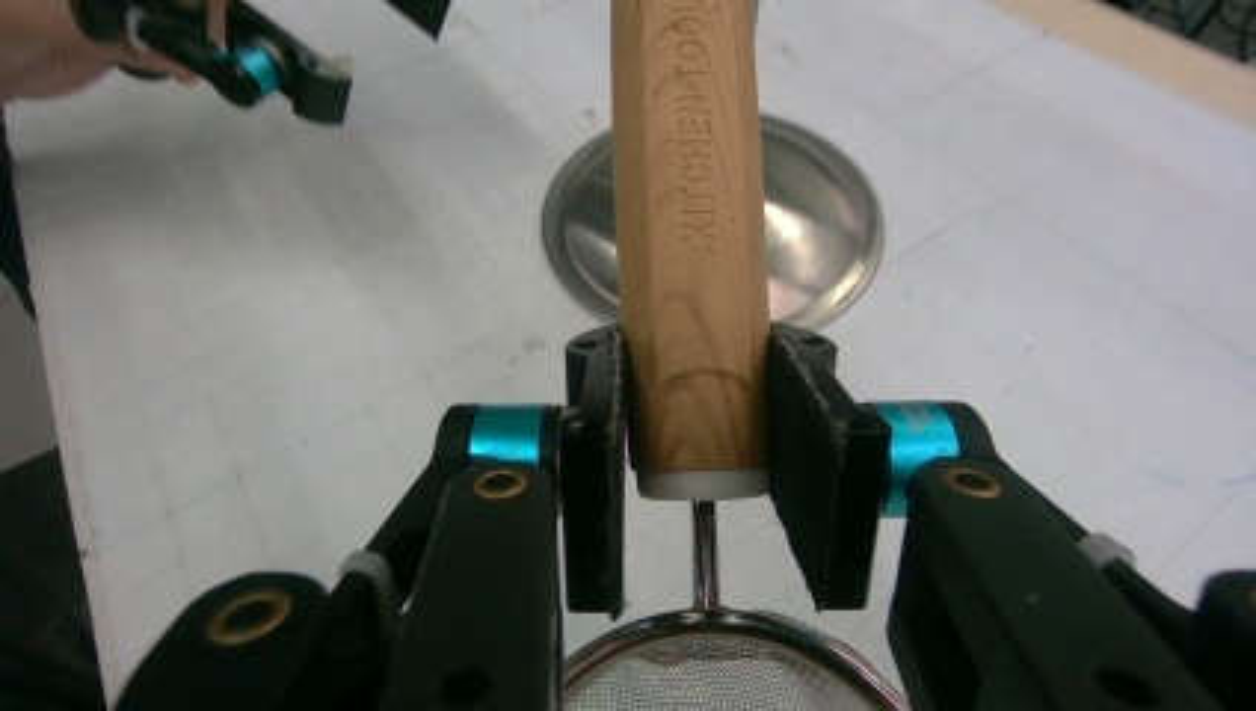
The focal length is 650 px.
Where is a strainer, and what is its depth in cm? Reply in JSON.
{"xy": [703, 659], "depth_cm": 8.6}
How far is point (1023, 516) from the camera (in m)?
0.058
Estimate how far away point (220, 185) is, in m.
0.310
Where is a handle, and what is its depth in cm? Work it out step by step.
Location: (685, 96)
Endpoints: (620, 252), (762, 246)
Apparent size = sqrt((762 - 620)^2 + (252 - 246)^2) = 142 px
Actual size: about 2.0 cm
Depth = focal length * actual size / apparent size = 650 * 2.0 / 142 = 9.2 cm
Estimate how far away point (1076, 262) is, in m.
0.263
